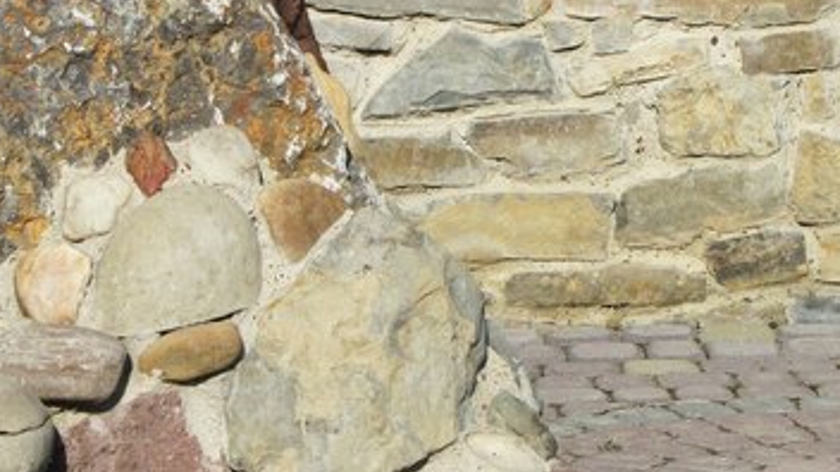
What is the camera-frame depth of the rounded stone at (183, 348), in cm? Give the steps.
Edge pixels: (139, 370), (243, 340)
True size across the view ≈ 16.5 cm
Apparent size = √((243 − 139)² + (370 − 340)²) = 108 px
Focal length ≈ 2810 px
Depth = focal length × true size / apparent size = 2810 × 16.5 / 108 = 429.3 cm
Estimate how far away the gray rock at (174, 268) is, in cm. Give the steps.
Edge pixels: (93, 274), (262, 274)
True size across the view ≈ 25.8 cm
Apparent size = 262 − 93 = 169 px
Depth = focal length × true size / apparent size = 2810 × 25.8 / 169 = 429.0 cm
